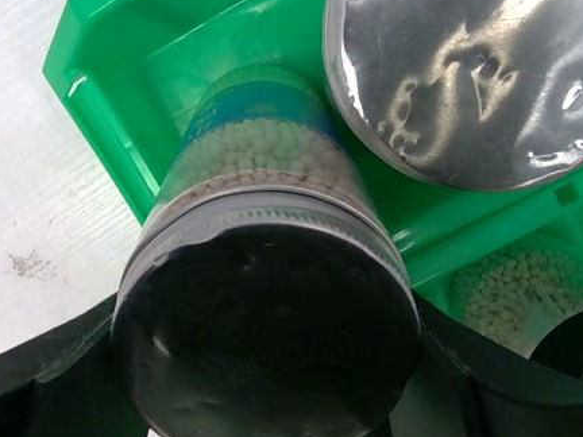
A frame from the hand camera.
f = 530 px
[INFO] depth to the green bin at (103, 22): 6.4 inches
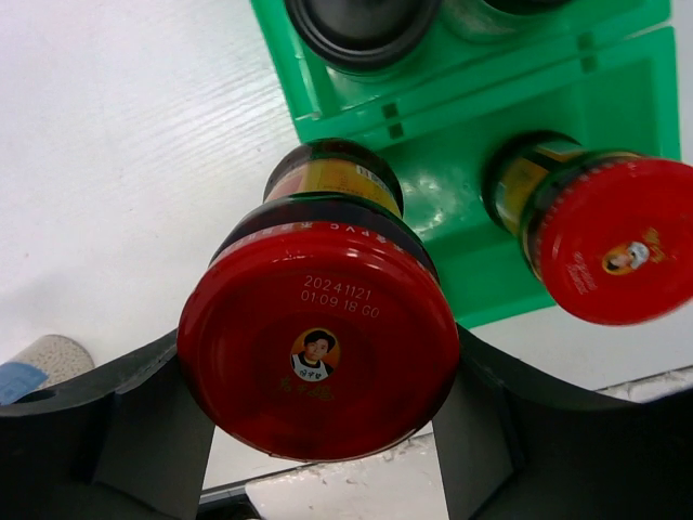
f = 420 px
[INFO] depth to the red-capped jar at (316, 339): 3.6 inches
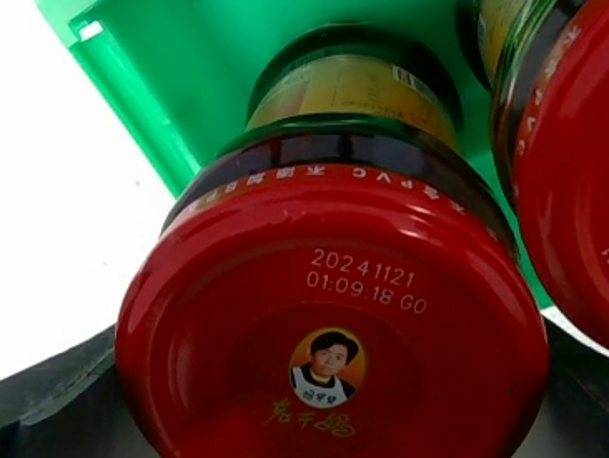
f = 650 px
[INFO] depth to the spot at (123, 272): 10.3 inches
